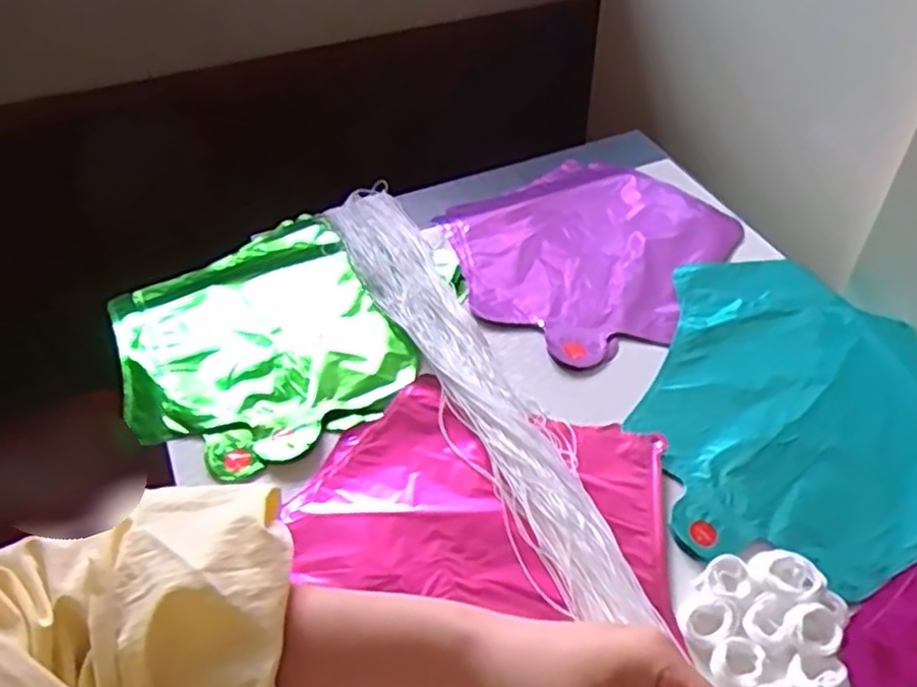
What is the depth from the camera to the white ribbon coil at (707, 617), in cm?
38.8
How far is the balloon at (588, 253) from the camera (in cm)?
61.2
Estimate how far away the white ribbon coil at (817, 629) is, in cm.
37.4
